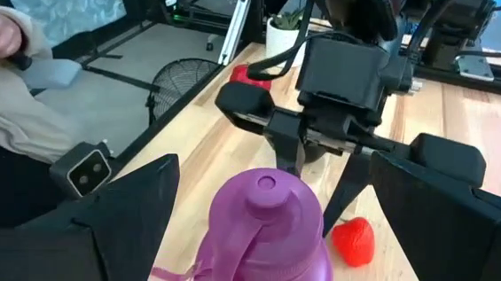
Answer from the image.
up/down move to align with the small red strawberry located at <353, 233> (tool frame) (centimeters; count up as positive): -14
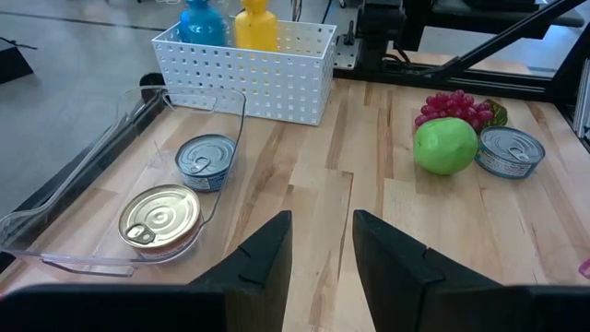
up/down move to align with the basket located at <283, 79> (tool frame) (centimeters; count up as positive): 3
